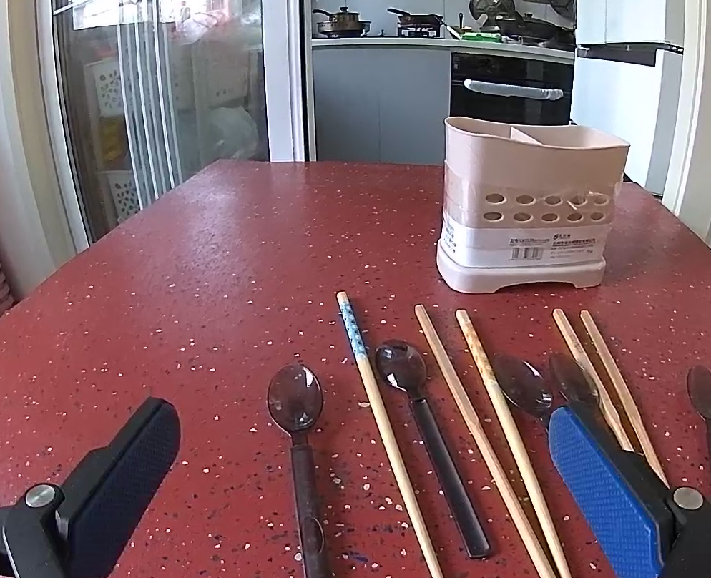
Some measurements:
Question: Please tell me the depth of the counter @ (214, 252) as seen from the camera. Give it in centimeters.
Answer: It's 42.8 cm away.

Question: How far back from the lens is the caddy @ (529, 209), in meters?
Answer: Roughly 0.315 m from the viewpoint.

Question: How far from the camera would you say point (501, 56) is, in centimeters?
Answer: Close to 170.6 cm.

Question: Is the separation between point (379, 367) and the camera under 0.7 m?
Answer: yes

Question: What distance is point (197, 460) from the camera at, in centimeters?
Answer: Roughly 21.4 cm from the viewpoint.

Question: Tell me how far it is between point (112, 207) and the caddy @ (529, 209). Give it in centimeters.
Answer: ~103.4 cm

